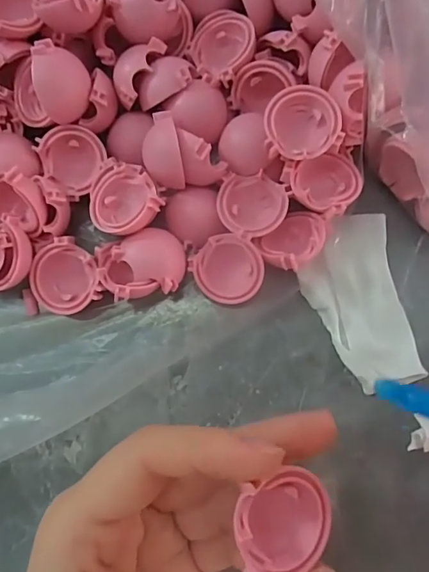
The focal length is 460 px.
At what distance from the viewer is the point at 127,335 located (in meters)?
0.202

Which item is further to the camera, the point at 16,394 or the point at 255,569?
the point at 16,394

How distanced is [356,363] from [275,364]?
3.4 cm

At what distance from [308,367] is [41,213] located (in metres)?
0.130

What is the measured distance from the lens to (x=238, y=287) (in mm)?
195

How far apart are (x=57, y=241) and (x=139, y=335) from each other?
0.174 ft

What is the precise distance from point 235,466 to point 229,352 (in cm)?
8.2

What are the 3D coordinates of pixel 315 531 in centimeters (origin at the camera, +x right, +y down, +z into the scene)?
(2.9, 7.1, 13.2)

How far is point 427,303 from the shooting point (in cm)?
20.4

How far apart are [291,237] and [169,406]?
91 millimetres

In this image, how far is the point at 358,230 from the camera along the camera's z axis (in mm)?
203

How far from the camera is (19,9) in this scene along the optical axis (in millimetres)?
203

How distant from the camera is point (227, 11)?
7.91 inches

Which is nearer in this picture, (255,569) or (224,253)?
(255,569)

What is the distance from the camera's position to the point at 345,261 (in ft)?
0.662

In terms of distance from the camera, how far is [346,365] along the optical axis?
194 mm

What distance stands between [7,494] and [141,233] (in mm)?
123

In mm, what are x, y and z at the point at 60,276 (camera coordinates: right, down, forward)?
(-68, -4, 201)

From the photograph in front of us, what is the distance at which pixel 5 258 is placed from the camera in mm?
186

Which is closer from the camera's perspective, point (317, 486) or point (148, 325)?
point (317, 486)

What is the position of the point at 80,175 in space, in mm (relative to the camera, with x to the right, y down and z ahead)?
(-61, -51, 209)
